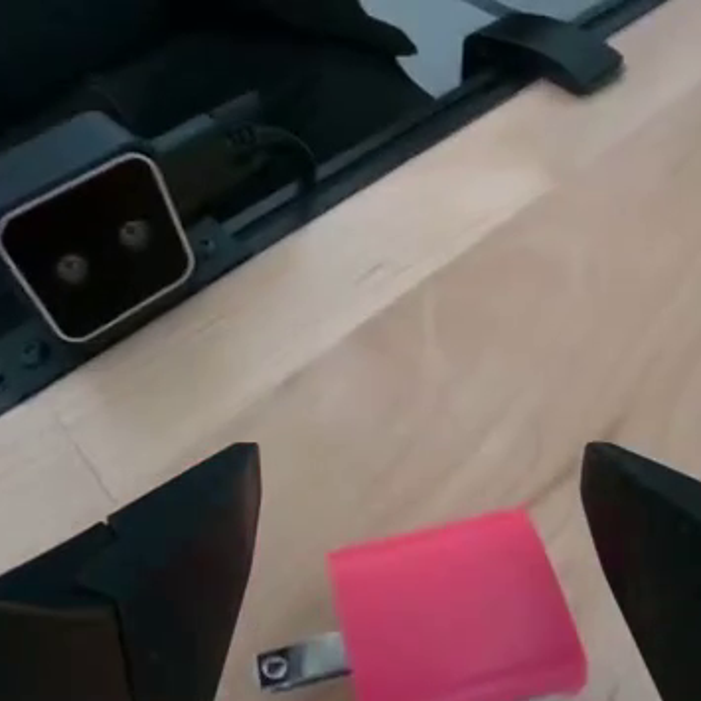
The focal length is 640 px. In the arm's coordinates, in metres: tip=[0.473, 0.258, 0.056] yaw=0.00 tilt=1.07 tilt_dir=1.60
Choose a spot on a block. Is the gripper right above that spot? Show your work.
Block: pixel (459, 615)
Where the gripper would land: (414, 573)
Gap right in the picture ~ 0.006 m
Gap up in the picture ~ -0.020 m
Picture right, in the arm's axes = (cos(yaw), sin(yaw)) = (cos(0.00), sin(0.00)) = (1.000, 0.000)
Picture up, in the arm's axes = (-sin(yaw), cos(yaw)) = (0.000, 1.000)
Move = gap right * picture right + gap up * picture up = 0.006 * (1.000, 0.000) + (-0.020) * (0.000, 1.000) = (0.006, -0.020) m
Goal = tip + move = (0.473, 0.258) + (0.006, -0.020) = (0.479, 0.238) m
Distance to move = sqrt(0.006**2 + (-0.020)**2) = 0.021 m
Lined up (within 0.02 m)? 0.021 >= 0.02, so no
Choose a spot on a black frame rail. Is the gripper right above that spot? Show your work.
Black frame rail: pixel (326, 178)
Where the gripper would land: (414, 573)
Gap right in the picture ~ -0.024 m
Gap up in the picture ~ 0.137 m
Picture right, in the arm's axes = (cos(yaw), sin(yaw)) = (cos(0.00), sin(0.00)) = (1.000, 0.000)
Picture up, in the arm's axes = (-sin(yaw), cos(yaw)) = (0.000, 1.000)
Move = gap right * picture right + gap up * picture up = -0.024 * (1.000, 0.000) + 0.137 * (0.000, 1.000) = (-0.024, 0.137) m
Goal = tip + move = (0.473, 0.258) + (-0.024, 0.137) = (0.449, 0.395) m
Distance to move = sqrt((-0.024)**2 + 0.137**2) = 0.139 m
Lined up (within 0.02 m)? 0.139 >= 0.02, so no
